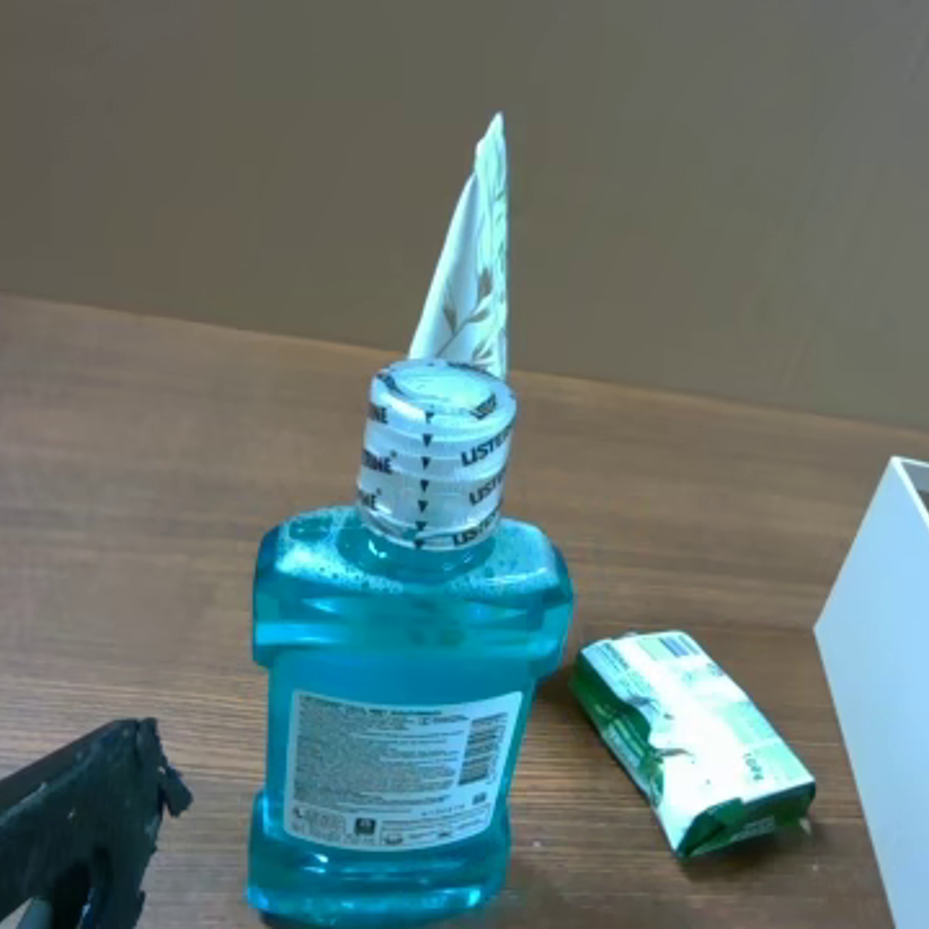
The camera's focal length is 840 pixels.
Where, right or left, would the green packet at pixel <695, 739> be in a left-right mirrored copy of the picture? left
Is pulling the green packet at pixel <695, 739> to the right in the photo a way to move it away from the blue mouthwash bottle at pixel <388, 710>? yes
